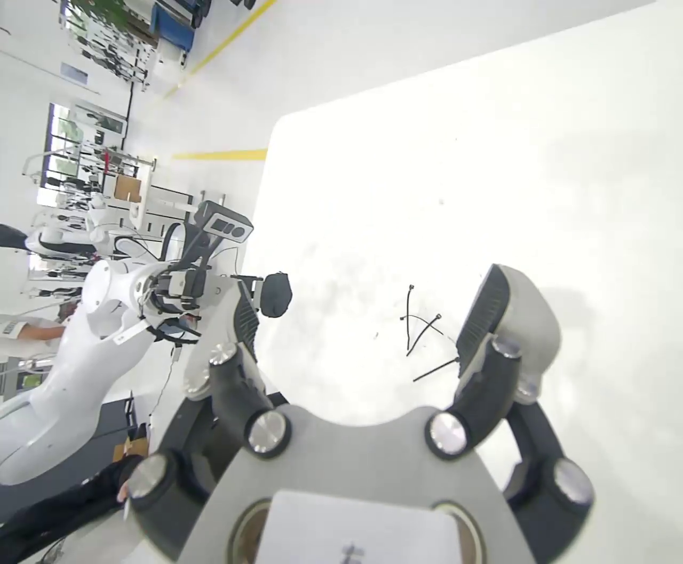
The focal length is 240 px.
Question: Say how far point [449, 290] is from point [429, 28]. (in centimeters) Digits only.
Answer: 150.4

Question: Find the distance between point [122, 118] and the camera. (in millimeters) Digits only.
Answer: 4875

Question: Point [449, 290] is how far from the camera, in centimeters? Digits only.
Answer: 29.2

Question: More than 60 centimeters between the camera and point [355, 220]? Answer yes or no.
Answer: No.

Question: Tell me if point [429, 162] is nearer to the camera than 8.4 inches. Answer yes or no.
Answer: No.

